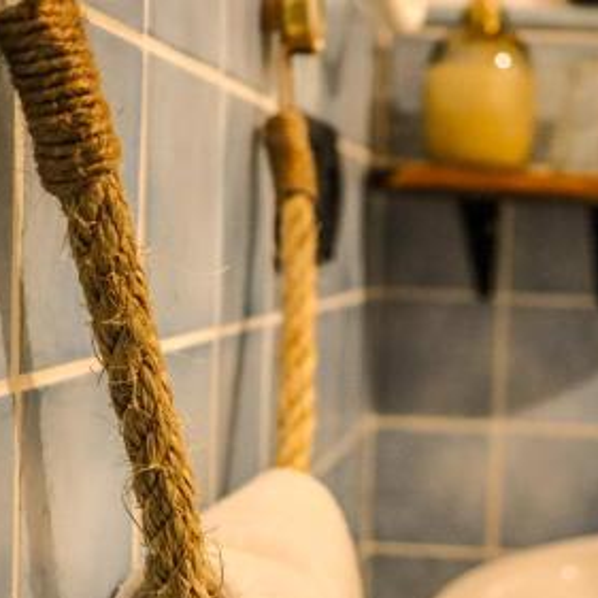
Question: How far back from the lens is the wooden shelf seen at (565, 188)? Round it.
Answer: About 2.2 m

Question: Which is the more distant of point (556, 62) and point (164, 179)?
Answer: Point (556, 62)

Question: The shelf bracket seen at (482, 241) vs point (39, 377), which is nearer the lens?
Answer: Point (39, 377)

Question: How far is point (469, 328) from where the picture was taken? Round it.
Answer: About 2.4 m

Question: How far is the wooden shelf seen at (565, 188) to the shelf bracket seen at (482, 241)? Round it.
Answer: About 0.2 m

